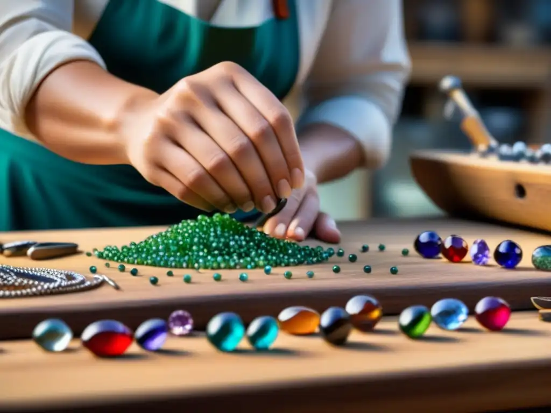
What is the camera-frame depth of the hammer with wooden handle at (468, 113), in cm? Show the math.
Opposite edges: (442, 77), (486, 151)
Actual size parallel to the image plane ≈ 11.8 cm
Size in pixels = √((486 − 442)² + (151 − 77)²) = 86 px
Focal length ≈ 690 px
Depth = focal length × actual size / size in pixels = 690 × 11.8 / 86 = 94.7 cm
